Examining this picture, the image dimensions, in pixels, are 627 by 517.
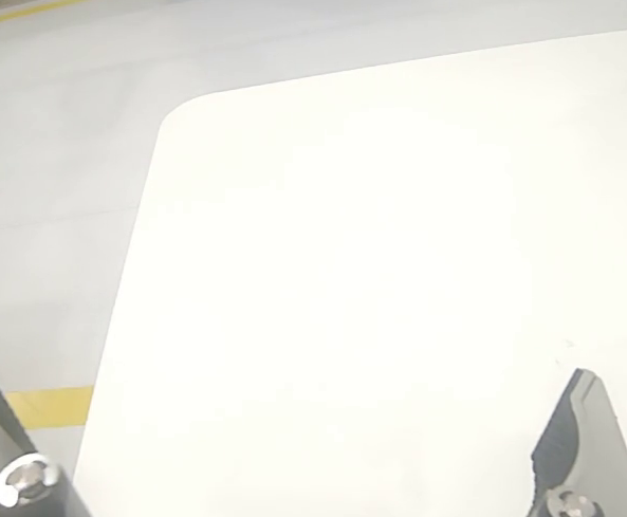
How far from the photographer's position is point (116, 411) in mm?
311

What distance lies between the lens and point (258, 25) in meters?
2.427

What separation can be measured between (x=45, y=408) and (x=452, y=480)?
1215mm

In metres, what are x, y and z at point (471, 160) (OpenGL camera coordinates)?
(0.127, 0.078, -0.427)

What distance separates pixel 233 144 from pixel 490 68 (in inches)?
10.07

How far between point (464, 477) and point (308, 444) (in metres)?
0.087

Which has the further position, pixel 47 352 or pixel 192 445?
pixel 47 352

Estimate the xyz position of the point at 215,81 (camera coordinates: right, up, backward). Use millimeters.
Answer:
(-392, 694, -2144)

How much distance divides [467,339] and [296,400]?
111mm

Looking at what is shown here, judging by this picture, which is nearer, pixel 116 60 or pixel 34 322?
pixel 34 322

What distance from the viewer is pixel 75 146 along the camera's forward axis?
200.6cm

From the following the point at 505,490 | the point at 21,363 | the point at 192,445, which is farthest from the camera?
the point at 21,363

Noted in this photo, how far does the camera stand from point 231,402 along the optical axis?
0.302 metres

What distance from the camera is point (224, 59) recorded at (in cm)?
226.4

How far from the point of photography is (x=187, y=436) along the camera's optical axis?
291 mm

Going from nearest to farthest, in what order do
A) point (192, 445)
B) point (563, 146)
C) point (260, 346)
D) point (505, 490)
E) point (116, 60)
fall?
point (505, 490)
point (192, 445)
point (260, 346)
point (563, 146)
point (116, 60)

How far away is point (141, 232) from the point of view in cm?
43.0

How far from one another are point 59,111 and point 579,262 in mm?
2345

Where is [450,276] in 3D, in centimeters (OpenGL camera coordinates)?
(9.3, -1.2, -34.6)

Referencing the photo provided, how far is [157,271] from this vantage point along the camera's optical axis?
394mm

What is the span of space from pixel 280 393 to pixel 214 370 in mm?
50

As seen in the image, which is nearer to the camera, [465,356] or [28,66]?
[465,356]

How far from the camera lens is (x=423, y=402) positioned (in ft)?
0.929
